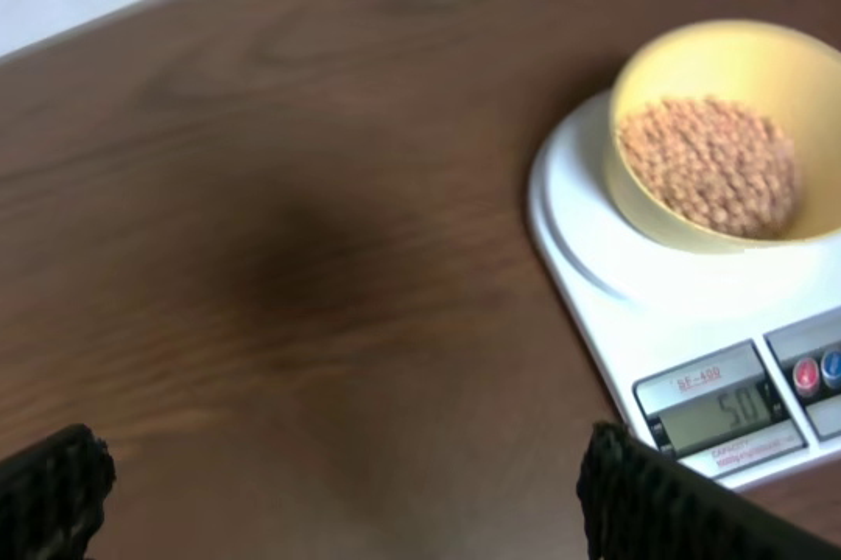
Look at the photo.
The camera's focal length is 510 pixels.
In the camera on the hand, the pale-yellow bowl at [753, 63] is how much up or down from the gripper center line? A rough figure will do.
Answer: 6 cm up
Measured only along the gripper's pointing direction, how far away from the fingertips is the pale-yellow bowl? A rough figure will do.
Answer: 20 cm
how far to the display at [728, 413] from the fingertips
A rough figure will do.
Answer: 25 cm
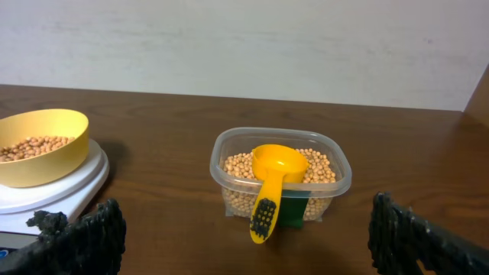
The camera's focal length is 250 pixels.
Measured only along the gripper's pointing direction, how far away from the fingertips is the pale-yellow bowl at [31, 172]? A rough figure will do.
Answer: 14 cm
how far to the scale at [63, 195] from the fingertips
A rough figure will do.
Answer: 27 cm
